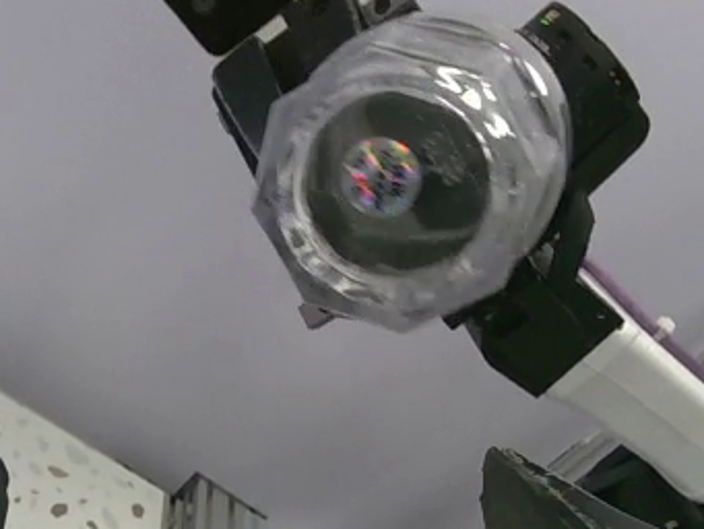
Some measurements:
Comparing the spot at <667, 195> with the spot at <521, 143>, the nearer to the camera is the spot at <521, 143>.
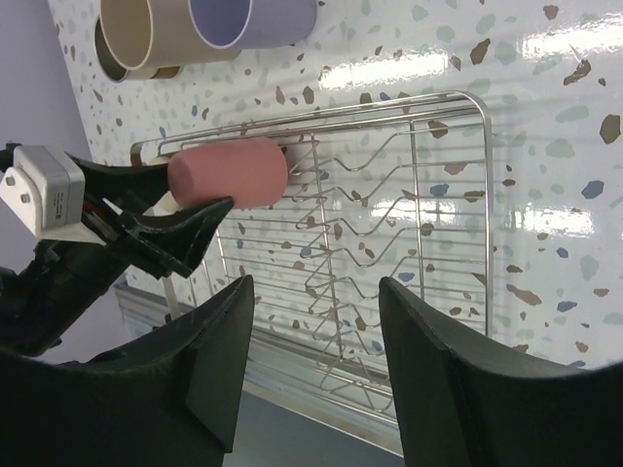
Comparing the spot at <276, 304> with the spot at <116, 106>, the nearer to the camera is the spot at <276, 304>.
